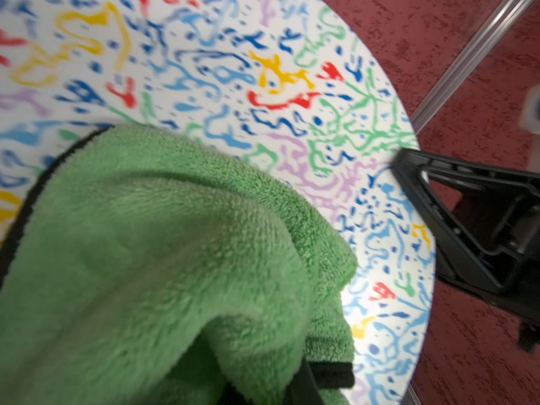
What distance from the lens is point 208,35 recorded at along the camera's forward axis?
0.111 metres

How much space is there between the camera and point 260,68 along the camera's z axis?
0.389 feet

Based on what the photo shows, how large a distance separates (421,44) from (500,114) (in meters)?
0.234

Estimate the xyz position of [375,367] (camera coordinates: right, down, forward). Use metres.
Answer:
(0.060, 0.089, 0.131)

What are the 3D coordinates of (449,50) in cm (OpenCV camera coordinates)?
(41.2, -32.7, 51.7)

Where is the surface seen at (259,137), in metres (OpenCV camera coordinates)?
(-0.005, -0.031, 0.116)

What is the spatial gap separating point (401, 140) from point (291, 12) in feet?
0.311

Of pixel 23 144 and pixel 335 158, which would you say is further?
pixel 335 158

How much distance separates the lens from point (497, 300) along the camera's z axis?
12.0cm

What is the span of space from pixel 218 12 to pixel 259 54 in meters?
0.026

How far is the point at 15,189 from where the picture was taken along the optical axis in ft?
0.270

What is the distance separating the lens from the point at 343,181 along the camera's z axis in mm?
134

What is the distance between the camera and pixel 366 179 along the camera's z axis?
13.8cm

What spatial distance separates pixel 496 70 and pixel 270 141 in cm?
68.9

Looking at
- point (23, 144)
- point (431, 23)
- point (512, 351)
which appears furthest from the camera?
point (512, 351)

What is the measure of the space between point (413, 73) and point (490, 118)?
199 mm

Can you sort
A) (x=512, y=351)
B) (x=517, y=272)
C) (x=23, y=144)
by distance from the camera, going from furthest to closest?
(x=512, y=351) > (x=517, y=272) > (x=23, y=144)

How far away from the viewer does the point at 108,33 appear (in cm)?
9.7

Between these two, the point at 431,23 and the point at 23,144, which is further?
the point at 431,23

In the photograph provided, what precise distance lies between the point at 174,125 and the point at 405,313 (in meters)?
0.164

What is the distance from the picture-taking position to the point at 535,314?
0.102m

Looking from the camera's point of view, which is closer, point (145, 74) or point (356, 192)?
point (145, 74)

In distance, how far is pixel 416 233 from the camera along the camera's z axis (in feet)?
0.460
